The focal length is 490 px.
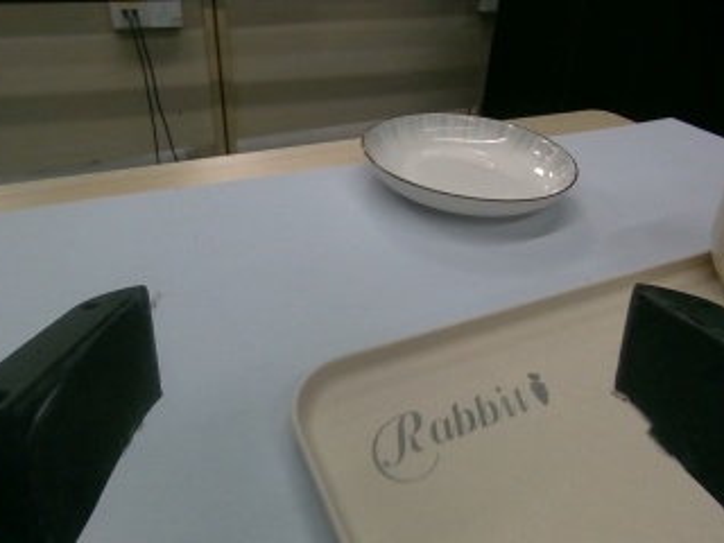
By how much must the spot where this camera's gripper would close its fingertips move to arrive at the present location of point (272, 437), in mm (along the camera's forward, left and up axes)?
(110, 45, -69)

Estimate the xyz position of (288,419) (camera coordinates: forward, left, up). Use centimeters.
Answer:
(23.2, 3.5, -7.1)

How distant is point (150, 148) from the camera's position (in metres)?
1.375

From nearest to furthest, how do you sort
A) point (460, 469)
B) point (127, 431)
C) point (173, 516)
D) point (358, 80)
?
point (127, 431)
point (173, 516)
point (460, 469)
point (358, 80)

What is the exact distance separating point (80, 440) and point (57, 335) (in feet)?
0.050

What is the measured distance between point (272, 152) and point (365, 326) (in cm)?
29.6

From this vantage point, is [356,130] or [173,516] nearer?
[173,516]

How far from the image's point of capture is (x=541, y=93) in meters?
1.251

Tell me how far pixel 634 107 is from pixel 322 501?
113.1 cm

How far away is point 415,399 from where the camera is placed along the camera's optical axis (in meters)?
0.242

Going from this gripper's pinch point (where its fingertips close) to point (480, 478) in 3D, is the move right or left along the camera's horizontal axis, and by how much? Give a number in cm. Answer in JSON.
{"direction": "right", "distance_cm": 4.7}

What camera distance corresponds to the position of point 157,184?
446mm

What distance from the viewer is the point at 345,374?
0.247 meters

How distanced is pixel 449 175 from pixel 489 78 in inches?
42.56

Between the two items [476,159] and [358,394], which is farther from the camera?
[476,159]

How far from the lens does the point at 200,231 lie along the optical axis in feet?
1.153

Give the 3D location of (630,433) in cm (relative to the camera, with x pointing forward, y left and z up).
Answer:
(23.9, -12.7, -7.7)

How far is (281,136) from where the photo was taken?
158.9 cm

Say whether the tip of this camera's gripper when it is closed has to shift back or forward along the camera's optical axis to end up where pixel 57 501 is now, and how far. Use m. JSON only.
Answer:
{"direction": "back", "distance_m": 0.054}

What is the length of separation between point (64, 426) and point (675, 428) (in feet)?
0.301

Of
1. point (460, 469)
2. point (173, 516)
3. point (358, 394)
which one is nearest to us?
point (173, 516)

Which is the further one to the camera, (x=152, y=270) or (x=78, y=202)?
(x=78, y=202)

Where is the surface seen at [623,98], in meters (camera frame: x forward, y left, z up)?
(1.068, -0.555, 0.369)

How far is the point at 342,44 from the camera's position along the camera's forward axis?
1505 millimetres

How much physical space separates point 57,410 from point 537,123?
67.8cm

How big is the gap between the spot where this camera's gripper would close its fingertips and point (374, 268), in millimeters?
220

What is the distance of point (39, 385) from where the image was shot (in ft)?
0.190
